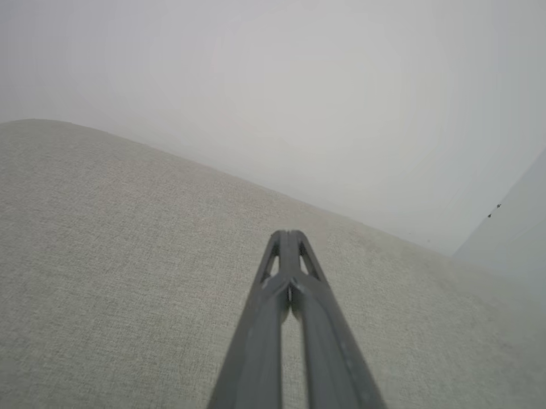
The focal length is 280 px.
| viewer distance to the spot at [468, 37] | 52.7 centimetres. |
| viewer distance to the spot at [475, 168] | 68.0 centimetres. |
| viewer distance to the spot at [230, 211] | 38.2 centimetres. |
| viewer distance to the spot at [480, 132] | 63.0 centimetres. |
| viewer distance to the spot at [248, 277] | 29.0 centimetres. |
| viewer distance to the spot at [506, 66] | 55.6 centimetres. |
